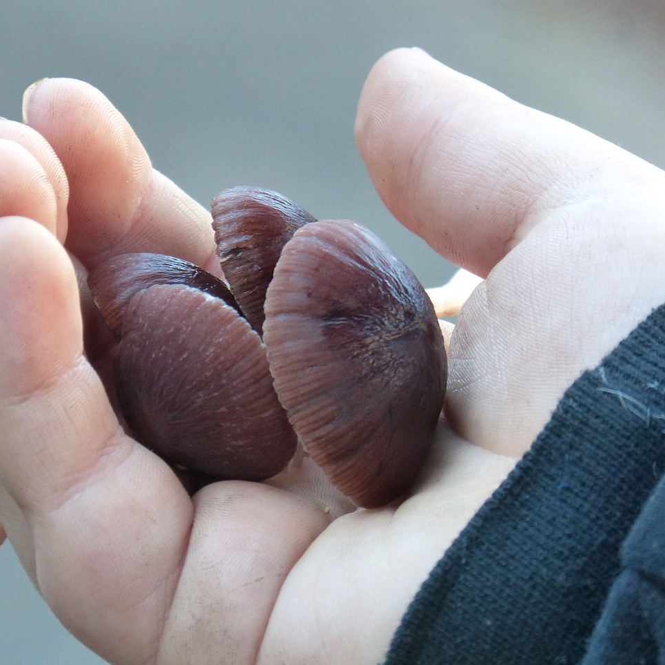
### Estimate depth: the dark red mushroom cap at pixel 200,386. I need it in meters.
~0.118 meters

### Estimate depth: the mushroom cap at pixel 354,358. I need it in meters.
~0.110 meters

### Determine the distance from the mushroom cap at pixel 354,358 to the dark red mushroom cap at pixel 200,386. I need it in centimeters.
~1.8 centimeters

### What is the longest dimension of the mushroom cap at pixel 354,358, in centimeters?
~2.8 centimeters

